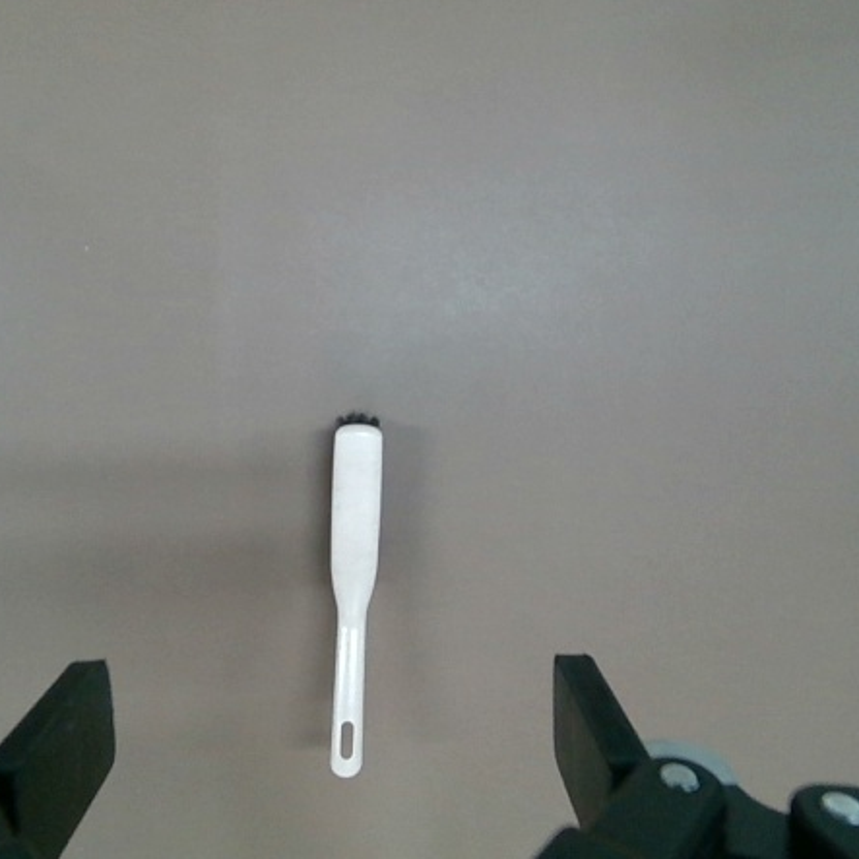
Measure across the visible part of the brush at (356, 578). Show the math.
Real size ≈ 27.5 cm
Edge pixels: (356, 423), (356, 774)
Size in pixels = 774 - 423 = 351 px
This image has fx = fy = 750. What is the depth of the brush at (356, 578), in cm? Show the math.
Distance from the camera = focal length * real size / size in pixels = 750 * 27.5 / 351 = 58.8 cm
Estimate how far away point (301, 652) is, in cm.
66.1
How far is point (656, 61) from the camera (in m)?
0.633
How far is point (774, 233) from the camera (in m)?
0.648
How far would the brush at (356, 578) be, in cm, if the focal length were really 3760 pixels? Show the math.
Distance from the camera = focal length * real size / size in pixels = 3760 * 27.5 / 351 = 294.6 cm
